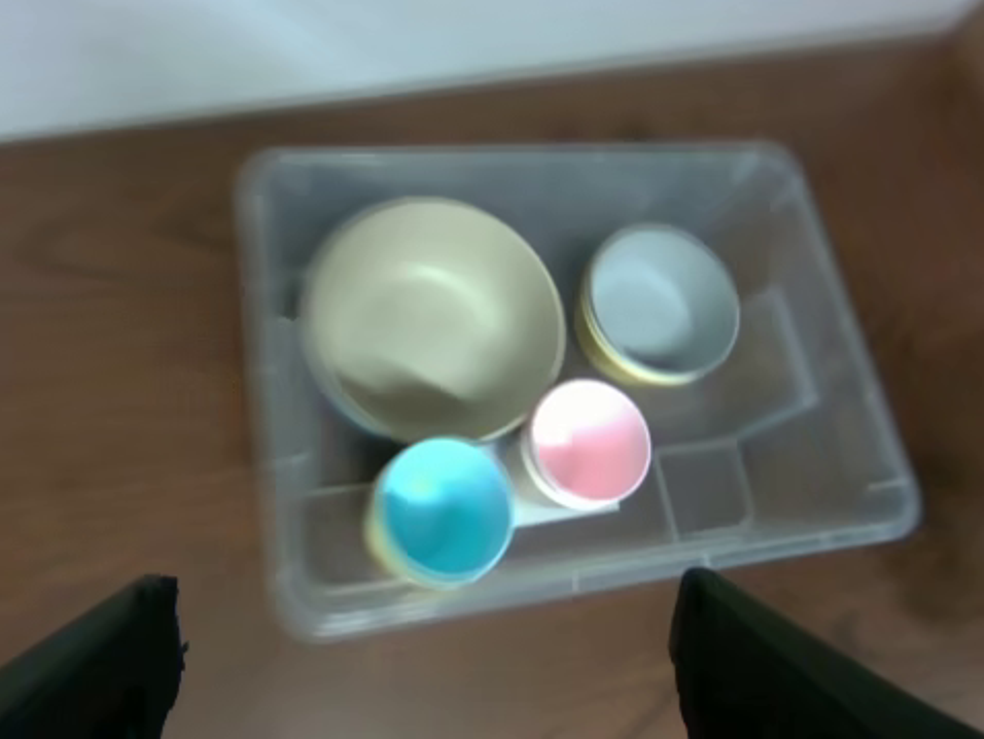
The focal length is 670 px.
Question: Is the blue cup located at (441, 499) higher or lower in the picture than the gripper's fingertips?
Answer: Higher.

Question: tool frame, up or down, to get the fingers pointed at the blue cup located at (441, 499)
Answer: Down.

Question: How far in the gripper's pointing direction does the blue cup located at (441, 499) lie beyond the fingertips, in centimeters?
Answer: 24.2 cm.

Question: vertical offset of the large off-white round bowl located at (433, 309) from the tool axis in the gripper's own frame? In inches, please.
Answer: 4.4 in down.

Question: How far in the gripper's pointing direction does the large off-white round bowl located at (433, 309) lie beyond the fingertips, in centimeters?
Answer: 40.4 cm.

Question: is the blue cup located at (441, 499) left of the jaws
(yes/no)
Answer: No.

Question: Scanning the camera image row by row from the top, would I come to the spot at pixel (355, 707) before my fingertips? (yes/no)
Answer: No.

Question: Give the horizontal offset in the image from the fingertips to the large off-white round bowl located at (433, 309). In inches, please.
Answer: 0.6 in right.

